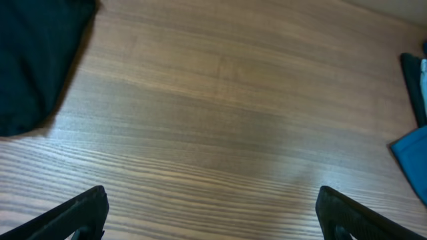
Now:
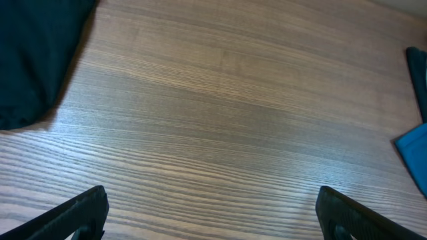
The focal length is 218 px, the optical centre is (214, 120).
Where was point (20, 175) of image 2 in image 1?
[17, 182]
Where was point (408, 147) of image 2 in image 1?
[404, 152]
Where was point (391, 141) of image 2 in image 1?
[388, 145]
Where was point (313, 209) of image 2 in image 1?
[311, 213]
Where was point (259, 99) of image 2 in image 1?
[256, 105]
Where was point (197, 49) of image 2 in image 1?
[195, 55]
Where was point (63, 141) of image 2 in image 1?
[61, 148]
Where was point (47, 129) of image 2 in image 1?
[45, 136]
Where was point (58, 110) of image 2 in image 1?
[56, 116]
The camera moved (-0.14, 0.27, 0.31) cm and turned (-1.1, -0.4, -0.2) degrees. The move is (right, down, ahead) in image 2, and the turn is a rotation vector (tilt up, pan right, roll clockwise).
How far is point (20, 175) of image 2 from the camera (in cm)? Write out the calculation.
Match in image 1: (17, 182)
Lens distortion: small
With the camera's turn undone = (17, 182) rotated by (1.1, 0.4, 0.2) degrees = (21, 176)
Parallax in x = 21 - 20 = 1 px, too small to triangulate
Estimated depth: about 28.6 cm
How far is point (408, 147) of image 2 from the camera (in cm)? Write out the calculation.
Match in image 1: (404, 152)
Lens distortion: small
With the camera's turn undone = (404, 152) rotated by (1.1, 0.4, 0.2) degrees = (406, 149)
Parallax in x = 406 - 408 = -2 px, too small to triangulate
Estimated depth: about 45.2 cm
